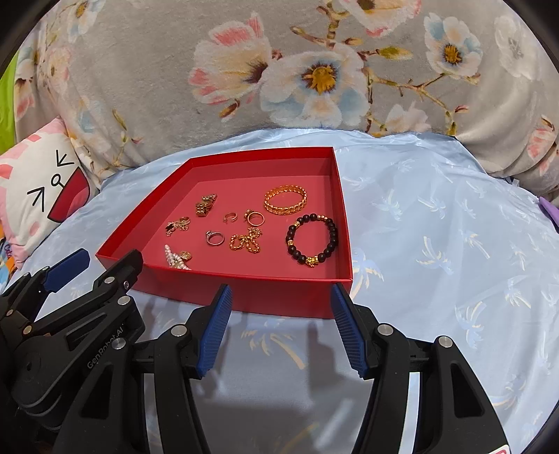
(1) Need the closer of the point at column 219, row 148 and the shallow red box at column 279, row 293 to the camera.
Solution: The shallow red box at column 279, row 293.
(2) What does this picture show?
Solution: It shows an open red box of jewellery on a light blue patterned cloth, with black gripper parts in the foreground.
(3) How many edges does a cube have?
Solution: A cube has twelve edges.
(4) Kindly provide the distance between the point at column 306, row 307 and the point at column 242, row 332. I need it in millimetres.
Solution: Roughly 54 mm.
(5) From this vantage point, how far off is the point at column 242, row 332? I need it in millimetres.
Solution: Roughly 153 mm.
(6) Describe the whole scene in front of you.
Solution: An open red box holding several pieces of jewellery, including rings, a gold bangle and a black beaded bracelet, sits on a pale blue patterned cloth. Behind it is a surface covered in fabric with large painted-looking flowers, and a white cushion with a red and black design is at the left. Your black gripper, with two blue-tipped fingers on each side of the view, reaches in from the bottom.
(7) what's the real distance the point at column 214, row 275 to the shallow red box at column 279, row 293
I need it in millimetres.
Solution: Roughly 44 mm.
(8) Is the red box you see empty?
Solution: No, it holds jewellery.
